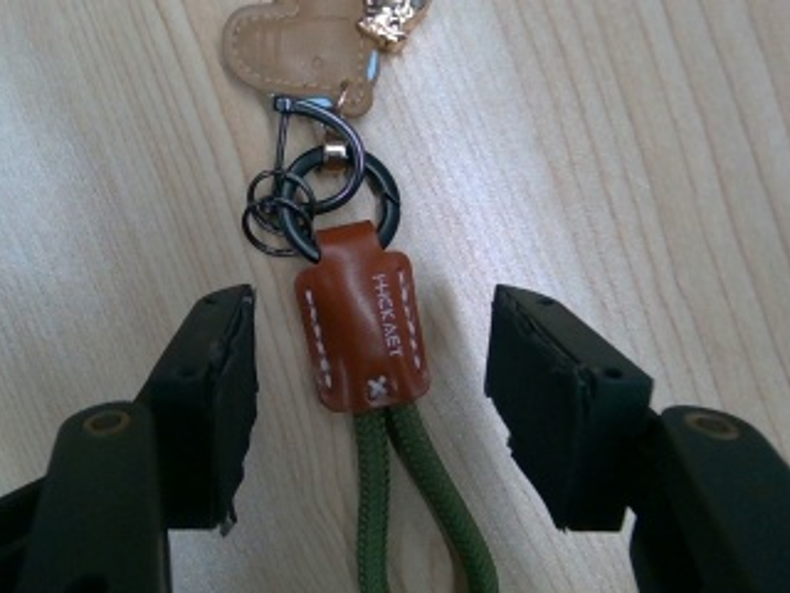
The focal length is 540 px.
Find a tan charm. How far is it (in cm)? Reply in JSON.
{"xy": [307, 50], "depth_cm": 11.9}
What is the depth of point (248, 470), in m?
0.13
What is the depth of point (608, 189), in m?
0.12
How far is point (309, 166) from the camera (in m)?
0.12
